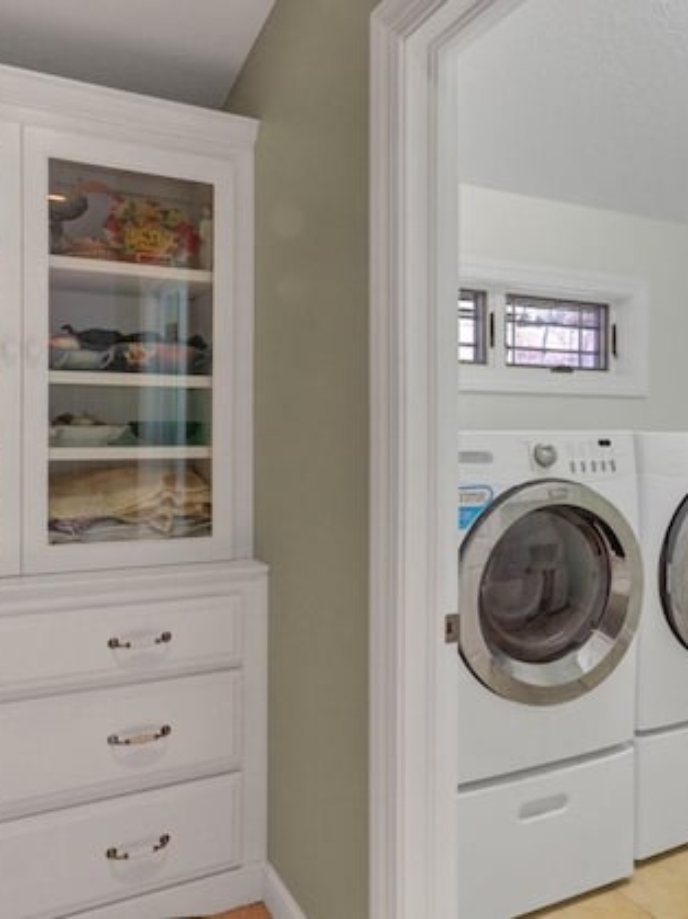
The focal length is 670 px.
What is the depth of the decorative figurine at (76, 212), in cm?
160.4
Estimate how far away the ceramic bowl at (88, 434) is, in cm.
165.1
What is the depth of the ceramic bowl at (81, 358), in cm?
163.6
